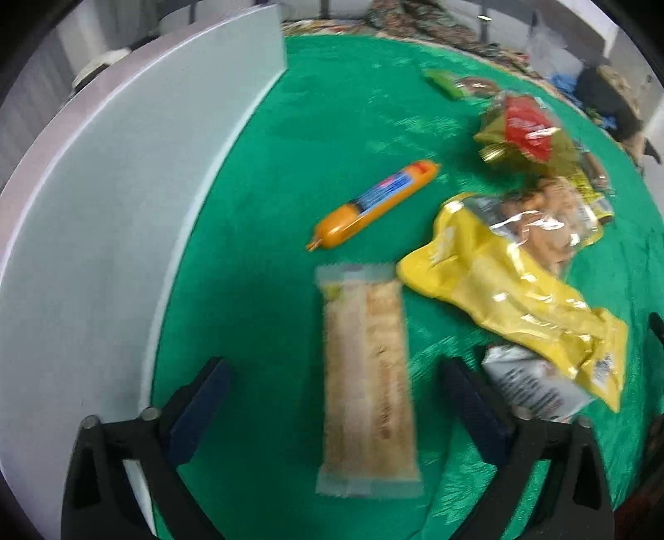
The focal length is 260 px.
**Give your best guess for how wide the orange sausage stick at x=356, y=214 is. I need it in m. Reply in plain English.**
Around 0.015 m, I'd say.

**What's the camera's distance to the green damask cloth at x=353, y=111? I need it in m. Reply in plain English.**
Approximately 0.190 m.

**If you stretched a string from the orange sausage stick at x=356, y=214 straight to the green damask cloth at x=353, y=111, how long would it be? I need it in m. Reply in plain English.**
About 0.134 m.

